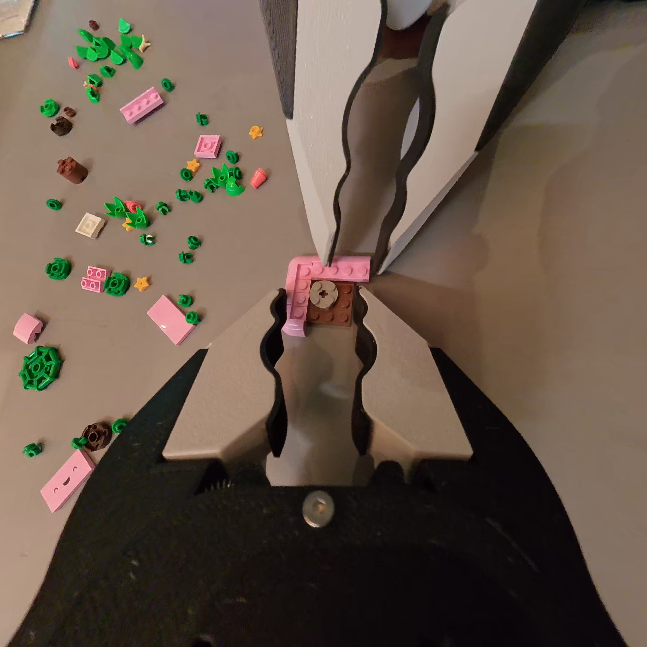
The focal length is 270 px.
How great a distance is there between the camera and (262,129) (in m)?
0.192

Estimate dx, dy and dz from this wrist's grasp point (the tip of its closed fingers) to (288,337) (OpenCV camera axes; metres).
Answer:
(-0.020, 0.022, 0.002)

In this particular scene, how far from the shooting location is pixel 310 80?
9.0 centimetres

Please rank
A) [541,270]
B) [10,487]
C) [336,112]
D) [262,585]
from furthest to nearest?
[10,487] > [541,270] > [336,112] > [262,585]

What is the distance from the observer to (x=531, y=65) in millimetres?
86

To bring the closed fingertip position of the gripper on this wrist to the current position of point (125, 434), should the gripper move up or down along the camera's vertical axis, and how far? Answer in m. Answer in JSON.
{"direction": "down", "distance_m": 0.042}

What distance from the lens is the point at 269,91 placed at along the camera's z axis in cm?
19.9

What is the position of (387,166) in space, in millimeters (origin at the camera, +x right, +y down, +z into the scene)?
(39, -97, 168)

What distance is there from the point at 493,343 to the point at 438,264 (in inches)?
1.94

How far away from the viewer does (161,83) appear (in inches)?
8.41

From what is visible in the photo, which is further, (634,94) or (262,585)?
(634,94)

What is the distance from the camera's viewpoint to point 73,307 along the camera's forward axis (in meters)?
0.188

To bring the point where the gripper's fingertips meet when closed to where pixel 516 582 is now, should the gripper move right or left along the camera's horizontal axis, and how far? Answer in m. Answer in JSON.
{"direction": "right", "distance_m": 0.030}

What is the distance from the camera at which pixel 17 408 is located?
0.177 m

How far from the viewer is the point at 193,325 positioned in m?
0.165

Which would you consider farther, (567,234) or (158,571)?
(567,234)

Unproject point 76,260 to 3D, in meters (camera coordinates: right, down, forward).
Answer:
(-0.179, -0.045, 0.197)

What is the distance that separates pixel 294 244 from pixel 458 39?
110mm

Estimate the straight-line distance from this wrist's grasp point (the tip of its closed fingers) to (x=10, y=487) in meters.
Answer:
0.223

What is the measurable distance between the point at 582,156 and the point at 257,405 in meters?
0.207

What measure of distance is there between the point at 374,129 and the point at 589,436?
0.202 meters

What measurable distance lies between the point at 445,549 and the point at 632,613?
0.446 feet

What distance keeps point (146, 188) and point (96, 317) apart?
0.100 metres

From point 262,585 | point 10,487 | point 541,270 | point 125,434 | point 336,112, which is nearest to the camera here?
point 262,585

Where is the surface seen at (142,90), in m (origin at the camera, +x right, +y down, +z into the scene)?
(-0.150, -0.193, 0.225)

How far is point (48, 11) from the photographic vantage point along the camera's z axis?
0.280 meters

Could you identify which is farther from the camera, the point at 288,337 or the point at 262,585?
the point at 288,337
